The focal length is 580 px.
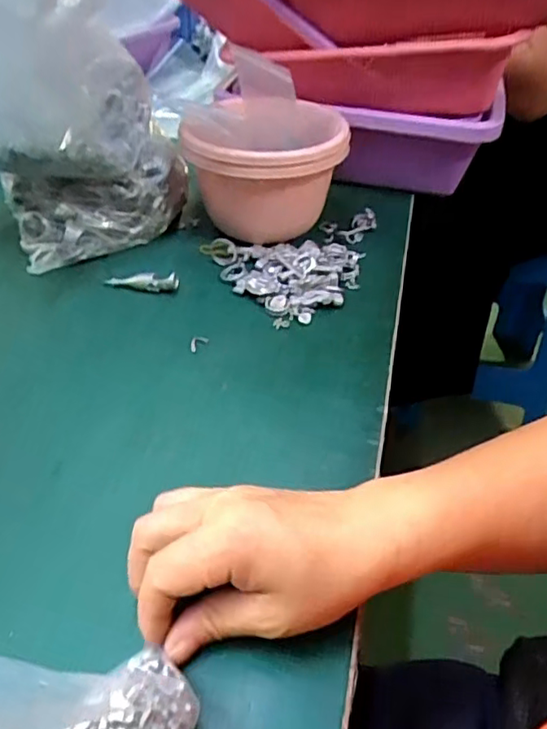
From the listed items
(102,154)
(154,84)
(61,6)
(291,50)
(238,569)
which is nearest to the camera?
(238,569)

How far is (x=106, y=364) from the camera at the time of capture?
44.3 cm

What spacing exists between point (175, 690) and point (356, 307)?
31.6 cm

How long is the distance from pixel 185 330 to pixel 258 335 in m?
0.06

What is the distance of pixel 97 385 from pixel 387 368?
0.21 m

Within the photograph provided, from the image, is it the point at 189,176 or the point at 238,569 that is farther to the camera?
the point at 189,176

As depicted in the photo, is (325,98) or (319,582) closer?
(319,582)

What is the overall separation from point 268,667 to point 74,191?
0.41 metres

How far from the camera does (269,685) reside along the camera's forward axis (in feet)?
0.85

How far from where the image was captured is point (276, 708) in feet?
0.83

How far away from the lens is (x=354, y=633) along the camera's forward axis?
0.28 metres

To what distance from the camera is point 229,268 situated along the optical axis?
20.51 inches

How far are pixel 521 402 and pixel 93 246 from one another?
3.169 feet

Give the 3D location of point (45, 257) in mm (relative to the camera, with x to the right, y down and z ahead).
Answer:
(-201, -94, 511)

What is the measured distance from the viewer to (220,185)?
0.50 m

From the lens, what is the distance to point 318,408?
1.312ft

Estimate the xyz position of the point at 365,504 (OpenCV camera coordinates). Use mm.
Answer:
(44, 67, 278)

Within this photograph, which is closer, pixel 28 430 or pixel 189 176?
pixel 28 430

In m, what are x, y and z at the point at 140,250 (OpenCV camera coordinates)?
(-0.126, -0.108, 0.548)

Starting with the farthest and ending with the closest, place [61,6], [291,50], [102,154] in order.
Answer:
[291,50] → [102,154] → [61,6]

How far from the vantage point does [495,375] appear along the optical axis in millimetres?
1147

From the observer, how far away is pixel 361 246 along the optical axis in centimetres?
54.6

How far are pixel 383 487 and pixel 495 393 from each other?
3.146 feet
